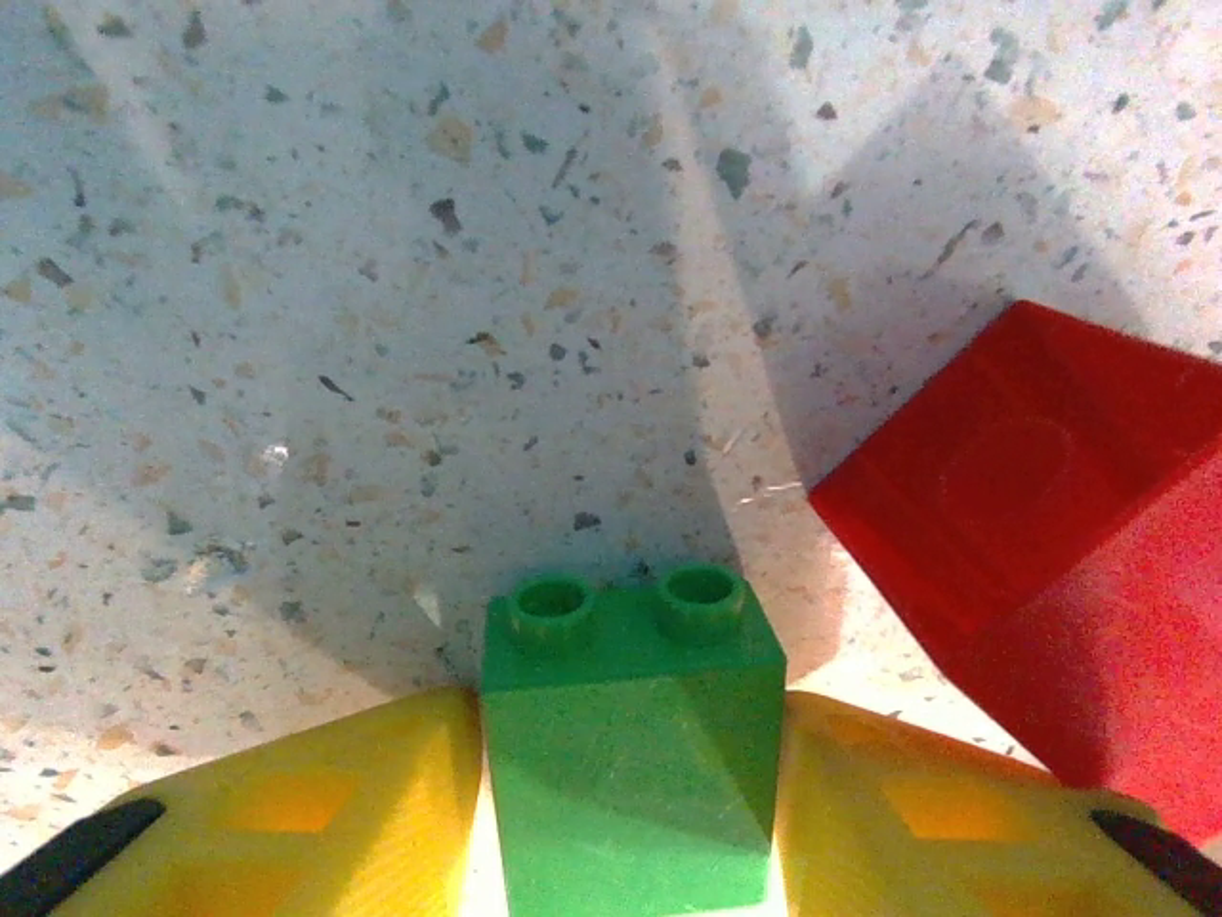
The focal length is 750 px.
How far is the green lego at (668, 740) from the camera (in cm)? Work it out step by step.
Physical size ≈ 3.1 cm
Endpoints: (490, 755), (779, 732)
Size in pixels = √((779 - 490)² + (755 - 732)²) = 290 px
Distance = focal length × physical size / size in pixels = 750 × 3.1 / 290 = 8.0 cm
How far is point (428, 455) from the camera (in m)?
0.079
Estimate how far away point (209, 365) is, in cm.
7.3
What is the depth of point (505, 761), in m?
0.077
